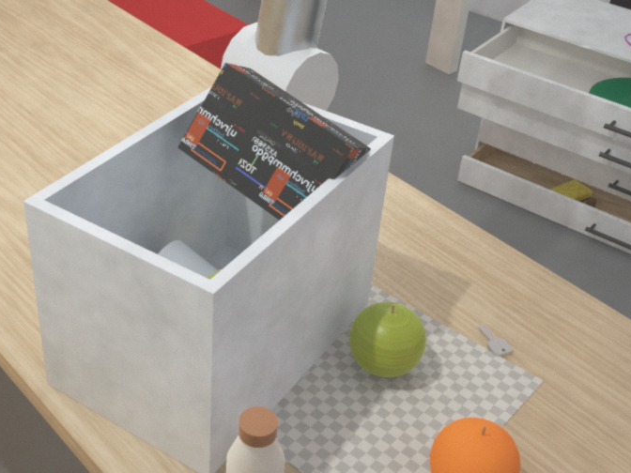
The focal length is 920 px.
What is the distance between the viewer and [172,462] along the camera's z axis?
83.8 cm

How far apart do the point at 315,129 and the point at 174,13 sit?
1.675 m

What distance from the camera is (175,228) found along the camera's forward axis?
3.217 feet

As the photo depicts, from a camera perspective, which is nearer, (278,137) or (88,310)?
(88,310)

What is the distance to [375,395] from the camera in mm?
927

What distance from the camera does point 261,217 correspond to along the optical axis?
1044 mm

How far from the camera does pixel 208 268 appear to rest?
0.919m

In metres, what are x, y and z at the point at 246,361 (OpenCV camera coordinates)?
(-0.060, 0.109, 0.799)

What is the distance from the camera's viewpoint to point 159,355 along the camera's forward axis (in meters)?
0.773

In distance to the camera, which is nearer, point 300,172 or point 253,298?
point 253,298

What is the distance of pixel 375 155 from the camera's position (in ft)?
2.896

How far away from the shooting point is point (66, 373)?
871 mm

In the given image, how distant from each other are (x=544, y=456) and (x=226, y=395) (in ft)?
1.042

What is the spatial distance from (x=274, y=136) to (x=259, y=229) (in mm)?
224

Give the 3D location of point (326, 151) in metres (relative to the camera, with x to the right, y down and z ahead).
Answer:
(0.010, -0.077, 0.835)

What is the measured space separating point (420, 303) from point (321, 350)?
0.150 m

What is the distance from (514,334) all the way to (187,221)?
0.381 meters

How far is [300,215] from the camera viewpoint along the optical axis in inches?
30.96

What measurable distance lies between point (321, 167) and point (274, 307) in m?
0.135

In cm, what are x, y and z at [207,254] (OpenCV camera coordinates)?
(-12.7, 2.1, 106.6)
